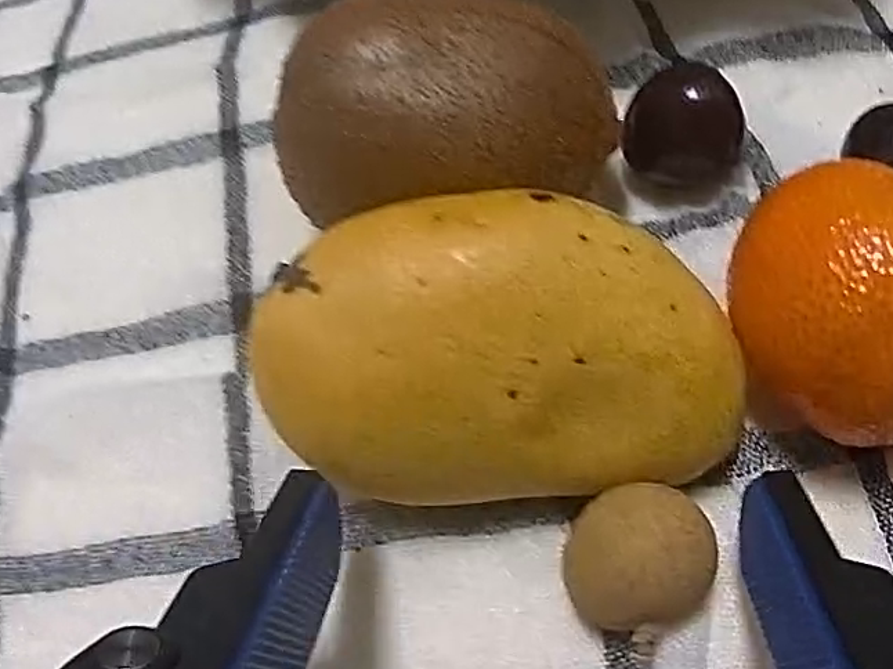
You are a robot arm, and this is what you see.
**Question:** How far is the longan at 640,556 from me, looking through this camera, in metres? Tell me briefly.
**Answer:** From the lens, the longan at 640,556 is about 0.116 m away.

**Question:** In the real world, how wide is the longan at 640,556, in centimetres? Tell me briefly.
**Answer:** The real-world width of the longan at 640,556 is close to 2.3 cm.

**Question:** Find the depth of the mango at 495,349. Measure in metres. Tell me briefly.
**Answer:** The depth of the mango at 495,349 is 0.118 m.

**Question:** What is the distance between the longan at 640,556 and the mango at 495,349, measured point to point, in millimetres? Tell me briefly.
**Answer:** The 3D distance between the longan at 640,556 and the mango at 495,349 comes to 36 mm.

